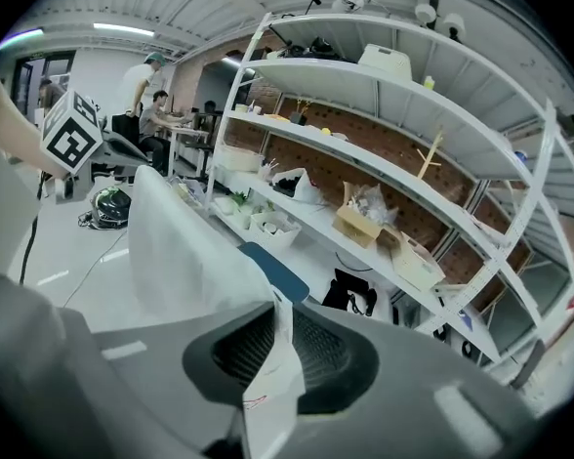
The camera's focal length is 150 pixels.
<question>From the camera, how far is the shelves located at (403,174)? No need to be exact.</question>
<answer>52 centimeters</answer>
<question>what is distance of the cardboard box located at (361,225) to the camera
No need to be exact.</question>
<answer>63 centimeters</answer>
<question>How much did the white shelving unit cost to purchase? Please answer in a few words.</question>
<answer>Cannot be determined from the photo</answer>
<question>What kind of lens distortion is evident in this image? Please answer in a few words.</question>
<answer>Strong wide-angle (fisheye) distortion</answer>
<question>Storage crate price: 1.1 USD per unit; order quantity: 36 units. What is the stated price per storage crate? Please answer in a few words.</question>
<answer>1.1 USD per unit</answer>
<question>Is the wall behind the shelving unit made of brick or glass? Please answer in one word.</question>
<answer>Brick</answer>
